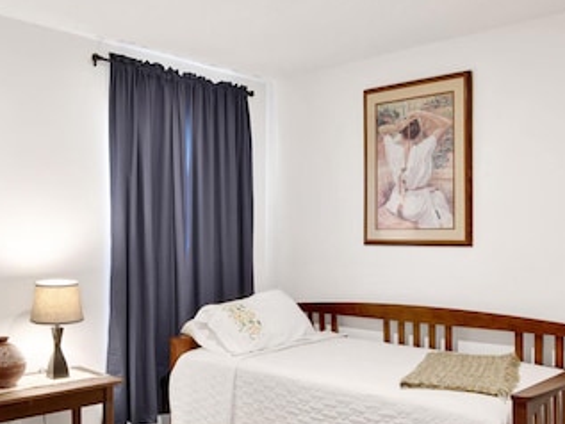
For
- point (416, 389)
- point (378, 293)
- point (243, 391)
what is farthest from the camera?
point (378, 293)

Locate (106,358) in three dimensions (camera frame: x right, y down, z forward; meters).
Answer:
(-0.94, 0.79, 3.45)

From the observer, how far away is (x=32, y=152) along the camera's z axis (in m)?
3.23

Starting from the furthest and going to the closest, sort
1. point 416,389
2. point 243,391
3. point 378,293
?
point 378,293
point 243,391
point 416,389

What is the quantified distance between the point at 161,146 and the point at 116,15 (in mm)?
804

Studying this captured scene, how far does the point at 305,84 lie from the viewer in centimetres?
426

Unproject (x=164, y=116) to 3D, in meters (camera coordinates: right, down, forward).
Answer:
(-0.66, -0.53, 3.72)

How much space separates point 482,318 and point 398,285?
0.55 meters

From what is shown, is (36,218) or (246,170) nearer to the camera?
(36,218)

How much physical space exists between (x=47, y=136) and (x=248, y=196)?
1341 mm

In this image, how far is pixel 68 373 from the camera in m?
3.04

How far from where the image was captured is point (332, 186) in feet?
13.4

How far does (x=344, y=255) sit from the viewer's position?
13.1 feet

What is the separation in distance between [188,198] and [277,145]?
85 cm

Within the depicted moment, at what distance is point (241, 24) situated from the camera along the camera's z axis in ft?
10.8

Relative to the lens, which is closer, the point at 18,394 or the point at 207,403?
the point at 18,394

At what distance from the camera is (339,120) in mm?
4059

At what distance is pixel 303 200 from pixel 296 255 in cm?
36

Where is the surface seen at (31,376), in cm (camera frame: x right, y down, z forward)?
(-118, 78, 303)

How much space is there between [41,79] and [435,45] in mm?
2063

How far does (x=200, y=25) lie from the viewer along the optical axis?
329 centimetres

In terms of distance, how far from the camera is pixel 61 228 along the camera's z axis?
131 inches

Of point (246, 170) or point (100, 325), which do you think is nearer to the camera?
point (100, 325)
